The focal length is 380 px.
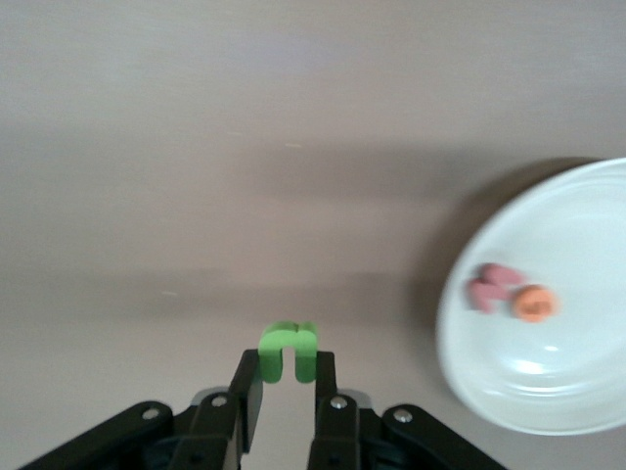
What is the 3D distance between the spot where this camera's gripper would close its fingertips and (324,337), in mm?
100

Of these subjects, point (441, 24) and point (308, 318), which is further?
point (308, 318)

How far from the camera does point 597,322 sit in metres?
0.263

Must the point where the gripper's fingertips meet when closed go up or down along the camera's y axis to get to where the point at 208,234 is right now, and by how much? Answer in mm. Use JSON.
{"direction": "up", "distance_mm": 61}

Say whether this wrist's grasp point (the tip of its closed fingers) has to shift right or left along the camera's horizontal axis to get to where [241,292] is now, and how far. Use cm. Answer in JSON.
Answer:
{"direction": "left", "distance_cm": 3.8}

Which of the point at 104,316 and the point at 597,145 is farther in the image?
the point at 104,316

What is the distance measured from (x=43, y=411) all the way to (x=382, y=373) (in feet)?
0.816

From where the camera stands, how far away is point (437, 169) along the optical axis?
0.225 metres

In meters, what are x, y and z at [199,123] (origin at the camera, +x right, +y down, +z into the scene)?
(-0.065, -0.063, 0.211)

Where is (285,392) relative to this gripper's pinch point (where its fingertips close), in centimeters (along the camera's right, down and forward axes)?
(-1.1, 5.4, 11.3)

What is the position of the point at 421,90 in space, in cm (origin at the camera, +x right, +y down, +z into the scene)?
(5.9, -8.1, 21.0)

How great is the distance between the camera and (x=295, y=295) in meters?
0.249

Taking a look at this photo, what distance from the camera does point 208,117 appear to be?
21.0 centimetres

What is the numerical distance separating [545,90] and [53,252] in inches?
12.10

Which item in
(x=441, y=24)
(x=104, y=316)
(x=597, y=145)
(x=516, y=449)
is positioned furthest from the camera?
(x=516, y=449)

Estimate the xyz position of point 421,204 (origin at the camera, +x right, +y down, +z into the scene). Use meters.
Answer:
(0.065, -0.020, 0.232)

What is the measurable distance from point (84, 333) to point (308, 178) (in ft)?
0.601

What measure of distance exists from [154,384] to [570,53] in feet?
1.099

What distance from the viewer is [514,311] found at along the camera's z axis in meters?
0.255

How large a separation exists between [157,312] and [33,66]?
156mm

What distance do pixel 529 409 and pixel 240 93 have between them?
0.962 feet

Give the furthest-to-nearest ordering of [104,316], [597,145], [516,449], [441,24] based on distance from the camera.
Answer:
[516,449] → [104,316] → [597,145] → [441,24]

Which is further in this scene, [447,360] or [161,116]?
[447,360]

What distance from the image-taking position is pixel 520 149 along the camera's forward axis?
0.732ft

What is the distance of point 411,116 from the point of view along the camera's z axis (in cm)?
21.4

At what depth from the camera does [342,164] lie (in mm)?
222

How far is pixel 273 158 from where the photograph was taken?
21.9 cm
